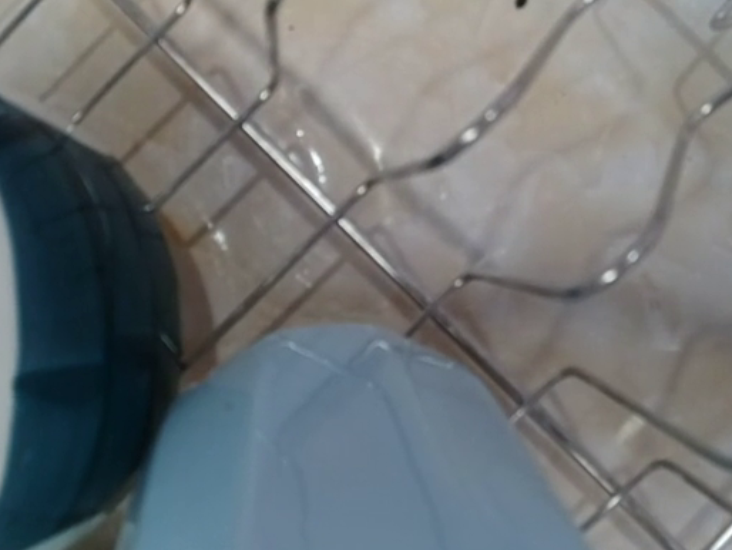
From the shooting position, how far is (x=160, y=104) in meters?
0.19

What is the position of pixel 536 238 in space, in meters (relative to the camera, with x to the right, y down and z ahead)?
(0.044, -0.009, 0.184)

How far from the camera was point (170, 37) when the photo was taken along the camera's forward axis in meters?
0.19

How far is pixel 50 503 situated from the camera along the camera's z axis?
11.8 cm

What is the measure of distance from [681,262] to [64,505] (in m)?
0.16

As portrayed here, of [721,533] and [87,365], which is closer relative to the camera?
[87,365]

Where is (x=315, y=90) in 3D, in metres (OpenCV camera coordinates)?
(-0.013, -0.048, 0.187)

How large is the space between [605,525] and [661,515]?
0.051 ft

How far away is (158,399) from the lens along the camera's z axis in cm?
14.1

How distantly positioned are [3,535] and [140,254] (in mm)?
59

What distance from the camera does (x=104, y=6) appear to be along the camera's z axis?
0.19 m

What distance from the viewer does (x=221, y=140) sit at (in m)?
0.19

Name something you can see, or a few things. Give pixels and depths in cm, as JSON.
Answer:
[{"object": "teal bowl", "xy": [40, 345], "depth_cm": 11.1}]

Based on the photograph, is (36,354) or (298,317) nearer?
(36,354)

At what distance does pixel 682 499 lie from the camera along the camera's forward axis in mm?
181

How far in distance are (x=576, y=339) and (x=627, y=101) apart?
0.07 meters

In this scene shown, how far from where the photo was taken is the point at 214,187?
18.7 cm
